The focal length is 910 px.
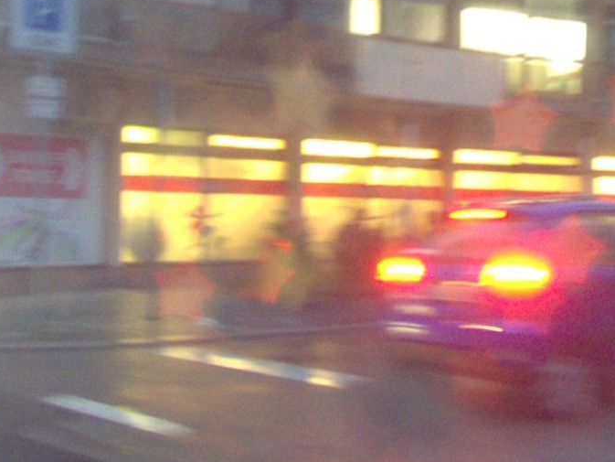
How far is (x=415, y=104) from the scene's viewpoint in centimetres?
1740

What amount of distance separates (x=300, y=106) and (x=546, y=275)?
12.3 metres

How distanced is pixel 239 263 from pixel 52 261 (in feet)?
12.7

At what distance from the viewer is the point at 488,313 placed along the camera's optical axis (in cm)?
621

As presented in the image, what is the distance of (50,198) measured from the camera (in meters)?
14.9

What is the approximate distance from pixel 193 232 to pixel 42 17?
22.7 ft

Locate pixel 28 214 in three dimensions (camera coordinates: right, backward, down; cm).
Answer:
(-457, -1467, -26)

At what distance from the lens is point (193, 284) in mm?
16664

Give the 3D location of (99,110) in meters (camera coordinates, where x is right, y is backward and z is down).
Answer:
(-3.43, -14.74, -1.92)

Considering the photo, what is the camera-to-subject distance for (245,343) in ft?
36.2

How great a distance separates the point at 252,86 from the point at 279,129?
2.70m

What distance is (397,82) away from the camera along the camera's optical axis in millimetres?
17179

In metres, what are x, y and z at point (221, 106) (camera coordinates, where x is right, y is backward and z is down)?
(-1.63, -17.11, -2.28)

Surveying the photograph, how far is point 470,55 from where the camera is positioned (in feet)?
59.3

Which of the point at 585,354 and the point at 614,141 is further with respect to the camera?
the point at 614,141

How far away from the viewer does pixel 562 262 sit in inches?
241

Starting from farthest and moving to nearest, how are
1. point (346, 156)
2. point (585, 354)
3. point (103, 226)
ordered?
point (346, 156)
point (103, 226)
point (585, 354)

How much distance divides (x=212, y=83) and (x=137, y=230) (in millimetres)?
3106

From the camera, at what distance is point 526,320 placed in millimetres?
6018

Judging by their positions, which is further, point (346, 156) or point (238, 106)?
point (346, 156)

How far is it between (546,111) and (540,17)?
309 centimetres

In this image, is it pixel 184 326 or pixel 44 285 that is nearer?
pixel 184 326

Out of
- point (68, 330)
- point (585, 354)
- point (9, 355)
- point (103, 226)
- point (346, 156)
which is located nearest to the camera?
point (585, 354)
